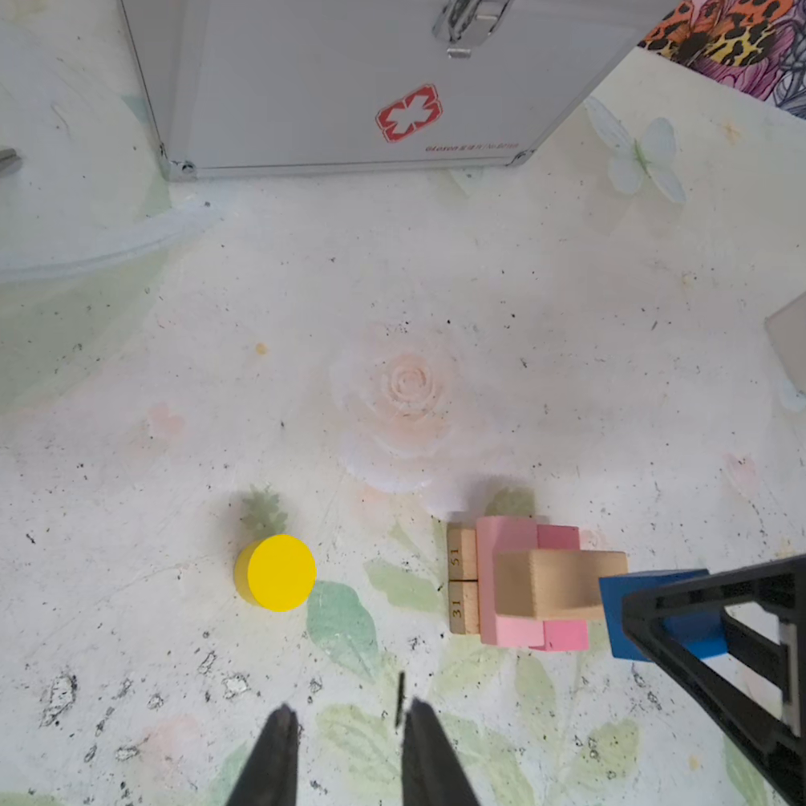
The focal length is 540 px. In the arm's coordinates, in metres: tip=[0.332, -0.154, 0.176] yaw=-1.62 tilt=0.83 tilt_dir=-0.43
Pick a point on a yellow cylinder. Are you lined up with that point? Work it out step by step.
Yellow cylinder: pixel (277, 573)
Spot straight below the gripper: (210, 661)
Gap right in the image ≈ 0.020 m
Gap up in the image ≈ 0.034 m
Image right, in the arm's axes = (cos(yaw), sin(yaw)) = (cos(-1.62), sin(-1.62)) = (-0.049, -0.999)
Image up, in the arm's axes = (-sin(yaw), cos(yaw)) = (0.999, -0.049)
Move = gap right * image right + gap up * image up = 0.020 * (-0.049, -0.999) + 0.034 * (0.999, -0.049) = (0.033, -0.022) m
Target = tip + move = (0.332, -0.154) + (0.033, -0.022) = (0.365, -0.176) m
Distance to move = sqrt(0.033^2 + (-0.022)^2) = 0.040 m
Lined up (within 0.02 m)? 0.040 >= 0.02, so no
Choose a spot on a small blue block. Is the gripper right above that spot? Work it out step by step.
Small blue block: pixel (613, 593)
Spot straight below the gripper: (210, 661)
Gap right in the image ≈ 0.145 m
Gap up in the image ≈ 0.025 m
Image right, in the arm's axes = (cos(yaw), sin(yaw)) = (cos(-1.62), sin(-1.62)) = (-0.049, -0.999)
Image up, in the arm's axes = (-sin(yaw), cos(yaw)) = (0.999, -0.049)
Move = gap right * image right + gap up * image up = 0.145 * (-0.049, -0.999) + 0.025 * (0.999, -0.049) = (0.018, -0.146) m
Target = tip + move = (0.332, -0.154) + (0.018, -0.146) = (0.350, -0.300) m
Distance to move = sqrt(0.018^2 + (-0.146)^2) = 0.147 m
Lined up (within 0.02 m)? 0.147 >= 0.02, so no
